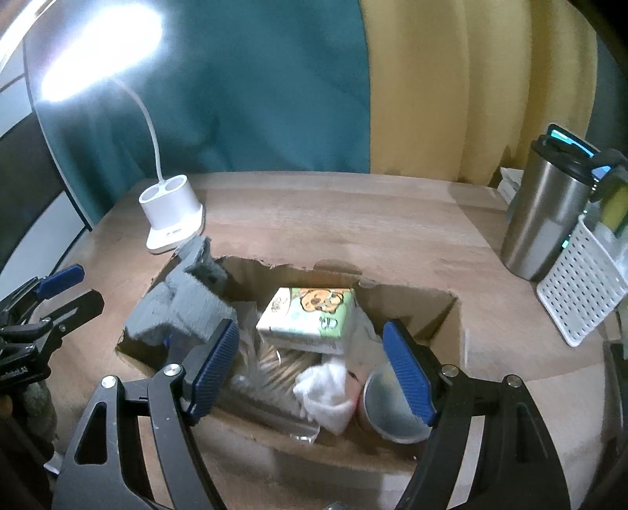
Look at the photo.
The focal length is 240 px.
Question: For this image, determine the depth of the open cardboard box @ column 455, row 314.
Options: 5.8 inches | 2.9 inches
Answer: 5.8 inches

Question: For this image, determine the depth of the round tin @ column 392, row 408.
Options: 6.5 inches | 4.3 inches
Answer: 4.3 inches

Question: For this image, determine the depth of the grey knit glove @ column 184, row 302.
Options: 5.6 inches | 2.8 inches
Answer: 5.6 inches

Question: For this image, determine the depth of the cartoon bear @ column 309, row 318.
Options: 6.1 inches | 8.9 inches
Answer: 6.1 inches

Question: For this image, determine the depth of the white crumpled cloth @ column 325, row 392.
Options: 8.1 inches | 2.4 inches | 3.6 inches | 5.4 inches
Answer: 5.4 inches

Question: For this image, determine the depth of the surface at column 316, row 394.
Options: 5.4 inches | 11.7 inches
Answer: 5.4 inches

